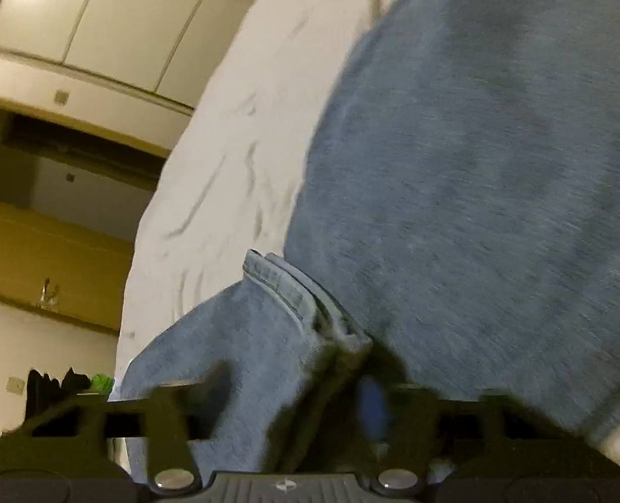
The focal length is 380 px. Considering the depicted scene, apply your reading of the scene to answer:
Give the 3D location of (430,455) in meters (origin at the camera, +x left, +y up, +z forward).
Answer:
(-0.024, -0.039, 0.062)

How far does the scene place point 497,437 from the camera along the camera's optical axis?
0.214ft

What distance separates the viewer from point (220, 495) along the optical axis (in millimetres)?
49

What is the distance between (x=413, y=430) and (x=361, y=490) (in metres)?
0.023

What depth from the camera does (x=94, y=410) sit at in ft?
0.236

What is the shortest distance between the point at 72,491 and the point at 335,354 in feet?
0.310

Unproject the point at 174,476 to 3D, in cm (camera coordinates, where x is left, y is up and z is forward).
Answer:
(2.3, -3.8, 5.3)

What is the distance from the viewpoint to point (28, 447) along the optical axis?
50 mm

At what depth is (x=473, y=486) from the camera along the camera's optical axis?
0.163ft

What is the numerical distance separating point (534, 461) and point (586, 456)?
0.013 metres

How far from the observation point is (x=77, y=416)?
0.071 metres

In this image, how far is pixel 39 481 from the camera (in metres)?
0.043

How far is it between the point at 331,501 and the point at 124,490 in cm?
3.4

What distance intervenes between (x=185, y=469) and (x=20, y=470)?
0.106 ft

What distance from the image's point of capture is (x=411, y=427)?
0.236 ft

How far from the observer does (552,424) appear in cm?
6.6

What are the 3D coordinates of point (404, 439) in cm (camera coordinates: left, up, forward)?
(-1.9, -3.7, 6.7)
